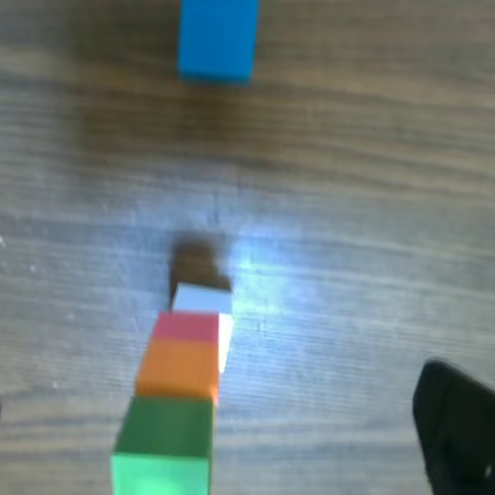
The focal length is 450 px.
### Could you estimate how far the orange cube @ (178,373) is from the camera (cm)? Answer in JSON.
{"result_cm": 14.6}

### Relative to my fingertips, how far to the side is the blue cube @ (217,21) (cm)? Answer in JSON. Count right as positive.
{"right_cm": 0.6}

### My fingers vs the orange cube @ (178,373): how far apart, left to right (cm)? Answer in JSON. Count right as positive.
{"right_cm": -0.6}

### Robot, how far forward along the tool axis is the blue cube @ (217,21) from your fingertips (cm)? Answer in JSON.
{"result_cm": 10.1}

### Report the horizontal and vertical correction that brings the gripper in line with the green cube @ (162,453). Measure in cm. Answer in JSON. Count right and down as positive.
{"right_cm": -0.8, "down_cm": 2.9}

### Which vertical way does the arm shift, in its camera's picture, to aim straight at the blue cube @ (217,21)? Answer in JSON.
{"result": "up"}

